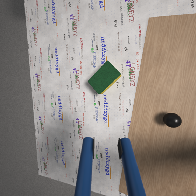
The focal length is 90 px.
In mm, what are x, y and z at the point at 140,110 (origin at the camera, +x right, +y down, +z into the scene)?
(134, 40, 296)

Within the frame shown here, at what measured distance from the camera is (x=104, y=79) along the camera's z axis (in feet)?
0.938

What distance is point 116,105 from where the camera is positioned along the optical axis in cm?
31.9

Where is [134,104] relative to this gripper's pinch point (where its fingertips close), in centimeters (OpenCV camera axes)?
(10.6, -3.2, 18.9)

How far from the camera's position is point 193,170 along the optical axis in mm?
264

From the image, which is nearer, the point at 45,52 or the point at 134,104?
the point at 134,104

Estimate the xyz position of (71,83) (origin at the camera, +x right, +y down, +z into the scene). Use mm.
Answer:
(-103, -58, 367)

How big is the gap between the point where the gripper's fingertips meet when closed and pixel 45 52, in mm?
441

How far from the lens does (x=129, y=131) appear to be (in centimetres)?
31.1

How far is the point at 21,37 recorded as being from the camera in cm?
168.2

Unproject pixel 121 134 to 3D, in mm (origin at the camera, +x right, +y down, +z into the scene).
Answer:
(80, 125, 321)

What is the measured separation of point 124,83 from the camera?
306 millimetres

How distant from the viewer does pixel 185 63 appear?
25.3 cm

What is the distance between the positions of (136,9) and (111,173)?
1.790 ft

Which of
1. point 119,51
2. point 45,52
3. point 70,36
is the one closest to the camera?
point 119,51

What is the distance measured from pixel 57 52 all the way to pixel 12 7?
2412mm

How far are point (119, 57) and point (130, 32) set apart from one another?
0.260 feet

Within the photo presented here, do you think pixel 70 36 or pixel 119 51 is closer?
pixel 119 51

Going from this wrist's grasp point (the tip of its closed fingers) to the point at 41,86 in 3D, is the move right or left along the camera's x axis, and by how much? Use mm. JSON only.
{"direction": "left", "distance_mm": 261}

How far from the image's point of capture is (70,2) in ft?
1.131

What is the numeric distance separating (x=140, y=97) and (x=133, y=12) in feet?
0.840

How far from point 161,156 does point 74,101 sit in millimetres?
338

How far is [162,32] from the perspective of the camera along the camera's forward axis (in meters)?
0.264

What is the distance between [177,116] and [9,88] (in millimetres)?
2592

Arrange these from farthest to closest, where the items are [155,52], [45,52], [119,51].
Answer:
[45,52] → [119,51] → [155,52]

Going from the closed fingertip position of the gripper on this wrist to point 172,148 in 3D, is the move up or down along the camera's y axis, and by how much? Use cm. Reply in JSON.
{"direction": "down", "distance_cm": 9.7}

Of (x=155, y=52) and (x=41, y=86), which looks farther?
(x=41, y=86)
